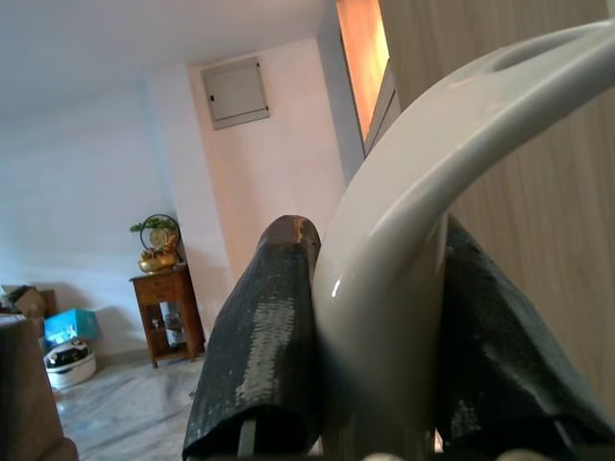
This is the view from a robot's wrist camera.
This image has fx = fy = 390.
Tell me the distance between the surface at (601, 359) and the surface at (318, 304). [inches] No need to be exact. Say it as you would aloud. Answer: Forty-two inches
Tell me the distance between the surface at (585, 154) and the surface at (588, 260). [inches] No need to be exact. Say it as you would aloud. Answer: Nine inches
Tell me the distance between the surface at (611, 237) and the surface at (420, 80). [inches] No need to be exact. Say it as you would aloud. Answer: Twenty-one inches
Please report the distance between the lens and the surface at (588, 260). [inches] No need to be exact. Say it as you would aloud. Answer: Thirty-three inches
